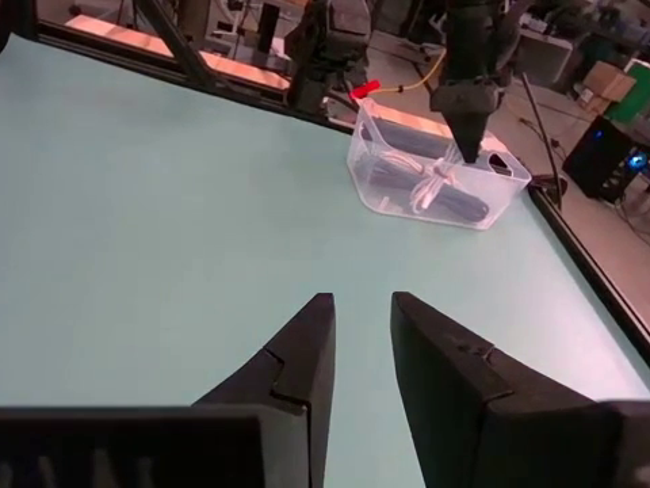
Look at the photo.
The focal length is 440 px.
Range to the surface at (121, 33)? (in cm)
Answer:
64.3
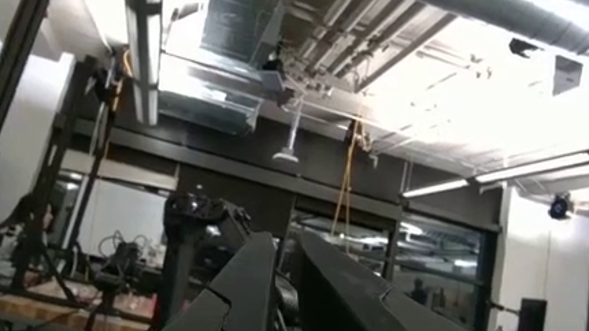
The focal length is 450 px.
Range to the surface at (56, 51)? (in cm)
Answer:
368.1
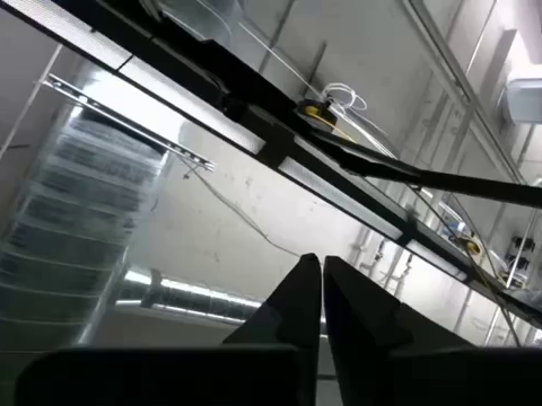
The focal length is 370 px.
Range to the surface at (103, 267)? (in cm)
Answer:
64.6
